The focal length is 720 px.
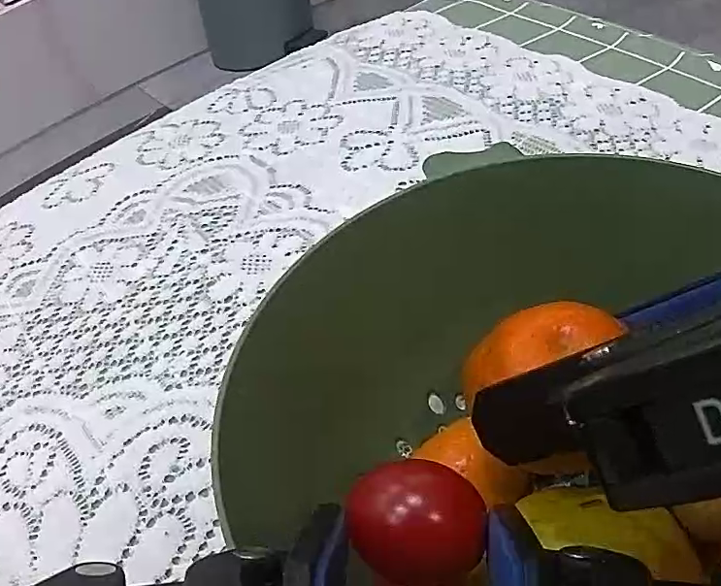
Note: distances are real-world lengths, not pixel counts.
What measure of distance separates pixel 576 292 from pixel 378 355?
75 millimetres

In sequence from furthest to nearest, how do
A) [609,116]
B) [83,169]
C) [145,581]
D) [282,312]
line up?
1. [83,169]
2. [609,116]
3. [145,581]
4. [282,312]

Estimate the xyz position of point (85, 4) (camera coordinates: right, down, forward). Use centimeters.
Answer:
(-62.1, -65.0, 145.4)

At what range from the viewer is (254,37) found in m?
1.531

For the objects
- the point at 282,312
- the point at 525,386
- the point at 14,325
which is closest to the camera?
the point at 525,386

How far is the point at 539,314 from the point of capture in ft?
0.604

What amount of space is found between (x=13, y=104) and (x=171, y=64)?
0.396m

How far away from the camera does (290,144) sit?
1.433 ft

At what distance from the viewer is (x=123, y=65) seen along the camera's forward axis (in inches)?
62.19

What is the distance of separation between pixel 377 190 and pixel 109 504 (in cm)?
21.2

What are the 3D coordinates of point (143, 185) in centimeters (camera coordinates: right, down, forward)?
(-13.3, -6.6, 42.7)

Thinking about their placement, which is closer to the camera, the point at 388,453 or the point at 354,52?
the point at 388,453

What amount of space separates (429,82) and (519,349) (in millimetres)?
325

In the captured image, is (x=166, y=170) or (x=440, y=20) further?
(x=440, y=20)

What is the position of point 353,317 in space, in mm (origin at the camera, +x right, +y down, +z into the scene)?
(-2, 8, 223)

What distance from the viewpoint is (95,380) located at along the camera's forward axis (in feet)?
1.010

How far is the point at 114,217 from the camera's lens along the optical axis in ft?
1.339

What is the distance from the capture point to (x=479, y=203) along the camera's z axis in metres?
0.237

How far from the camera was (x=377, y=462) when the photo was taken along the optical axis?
239mm

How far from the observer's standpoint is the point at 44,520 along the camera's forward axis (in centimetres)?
25.6

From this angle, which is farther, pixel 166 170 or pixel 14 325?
pixel 166 170

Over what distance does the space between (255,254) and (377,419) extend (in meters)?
0.144

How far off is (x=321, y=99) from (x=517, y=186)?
0.879 ft
